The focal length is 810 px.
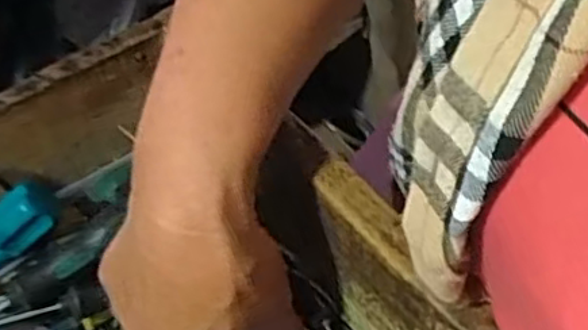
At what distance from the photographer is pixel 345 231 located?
368mm

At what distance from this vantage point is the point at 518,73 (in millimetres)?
209

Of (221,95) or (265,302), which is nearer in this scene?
(221,95)

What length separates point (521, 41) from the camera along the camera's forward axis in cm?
21.0

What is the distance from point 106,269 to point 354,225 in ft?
0.389

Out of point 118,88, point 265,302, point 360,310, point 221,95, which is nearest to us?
point 221,95

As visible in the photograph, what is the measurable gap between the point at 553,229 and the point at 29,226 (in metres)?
0.287

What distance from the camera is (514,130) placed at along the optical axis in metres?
0.212

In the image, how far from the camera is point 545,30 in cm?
19.9

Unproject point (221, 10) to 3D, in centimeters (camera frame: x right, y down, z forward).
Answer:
(-2.9, -6.1, 32.3)

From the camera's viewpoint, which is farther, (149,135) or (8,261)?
(8,261)

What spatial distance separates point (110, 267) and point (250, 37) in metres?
0.131

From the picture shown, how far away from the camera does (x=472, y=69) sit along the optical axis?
22.8cm

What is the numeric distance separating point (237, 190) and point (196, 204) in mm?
18

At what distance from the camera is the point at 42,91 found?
0.415m

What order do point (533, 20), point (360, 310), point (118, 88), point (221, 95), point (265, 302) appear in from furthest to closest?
point (118, 88) > point (360, 310) > point (265, 302) > point (221, 95) > point (533, 20)

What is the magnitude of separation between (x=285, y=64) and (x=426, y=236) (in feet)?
0.339

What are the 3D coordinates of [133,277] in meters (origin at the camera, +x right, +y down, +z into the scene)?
(-0.069, 0.049, 0.355)

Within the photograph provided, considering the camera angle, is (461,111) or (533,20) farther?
(461,111)

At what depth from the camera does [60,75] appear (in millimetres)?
416

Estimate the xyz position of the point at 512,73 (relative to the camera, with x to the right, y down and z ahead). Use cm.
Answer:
(5.8, -2.4, 21.1)

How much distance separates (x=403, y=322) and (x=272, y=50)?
137mm

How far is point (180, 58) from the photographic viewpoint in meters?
0.329
